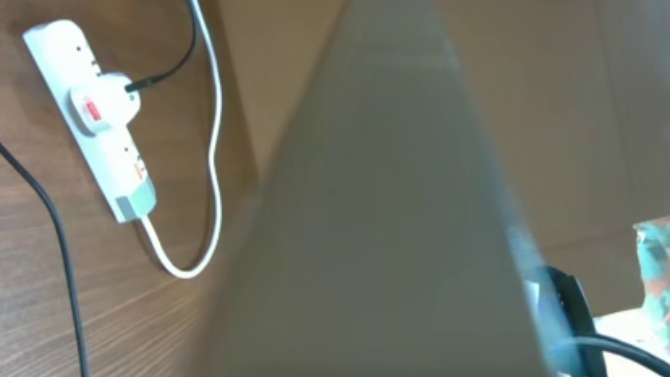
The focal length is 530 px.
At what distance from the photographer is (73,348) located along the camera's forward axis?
484mm

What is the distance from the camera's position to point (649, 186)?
857 mm

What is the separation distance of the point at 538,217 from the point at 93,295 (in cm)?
70.1

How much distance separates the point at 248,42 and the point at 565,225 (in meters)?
0.664

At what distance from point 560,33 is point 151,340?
772 millimetres

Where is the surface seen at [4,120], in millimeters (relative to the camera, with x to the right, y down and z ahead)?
(-275, -56, 470)

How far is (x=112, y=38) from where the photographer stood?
0.648 meters

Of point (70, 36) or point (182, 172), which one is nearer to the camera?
point (70, 36)

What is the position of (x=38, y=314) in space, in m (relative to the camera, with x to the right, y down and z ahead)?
(-0.244, 0.105, 0.456)

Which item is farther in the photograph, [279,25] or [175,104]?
[279,25]

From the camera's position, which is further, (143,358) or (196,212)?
(196,212)

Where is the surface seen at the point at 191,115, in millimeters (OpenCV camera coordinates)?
(-205, -105, 795)

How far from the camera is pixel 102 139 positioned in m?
0.549

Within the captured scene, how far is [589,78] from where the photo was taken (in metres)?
0.857

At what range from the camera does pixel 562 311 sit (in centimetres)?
23.9

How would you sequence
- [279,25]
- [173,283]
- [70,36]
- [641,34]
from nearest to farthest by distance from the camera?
[70,36]
[173,283]
[641,34]
[279,25]

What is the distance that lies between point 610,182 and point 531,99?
7.89 inches

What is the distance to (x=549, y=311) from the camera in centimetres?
23.8

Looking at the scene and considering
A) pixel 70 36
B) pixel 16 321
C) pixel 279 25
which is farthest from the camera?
pixel 279 25

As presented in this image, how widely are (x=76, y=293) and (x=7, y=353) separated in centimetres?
8.8

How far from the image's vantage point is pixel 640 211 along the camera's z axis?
2.836ft

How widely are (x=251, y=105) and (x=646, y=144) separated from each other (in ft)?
2.327

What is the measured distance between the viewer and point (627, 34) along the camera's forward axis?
0.836m
